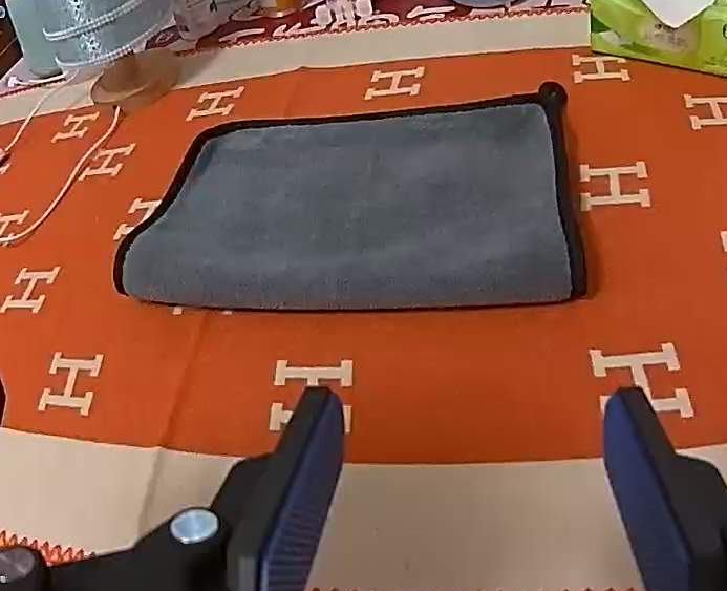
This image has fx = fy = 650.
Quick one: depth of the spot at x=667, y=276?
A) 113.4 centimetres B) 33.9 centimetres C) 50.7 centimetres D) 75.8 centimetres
B) 33.9 centimetres
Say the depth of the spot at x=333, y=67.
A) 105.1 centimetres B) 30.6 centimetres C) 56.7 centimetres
C) 56.7 centimetres
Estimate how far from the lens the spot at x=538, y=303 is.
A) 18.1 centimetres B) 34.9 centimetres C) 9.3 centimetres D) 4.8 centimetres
B) 34.9 centimetres
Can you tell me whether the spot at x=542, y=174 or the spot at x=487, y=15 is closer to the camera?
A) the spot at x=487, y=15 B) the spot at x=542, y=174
B) the spot at x=542, y=174
